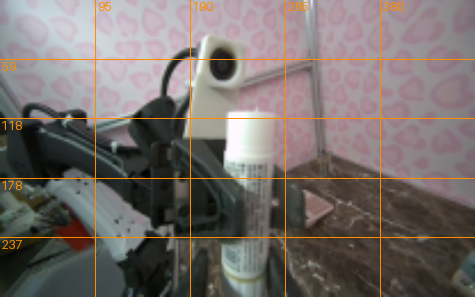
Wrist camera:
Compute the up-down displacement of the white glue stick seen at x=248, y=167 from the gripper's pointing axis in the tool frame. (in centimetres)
4.7 up
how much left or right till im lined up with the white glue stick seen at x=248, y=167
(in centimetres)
0.6 right
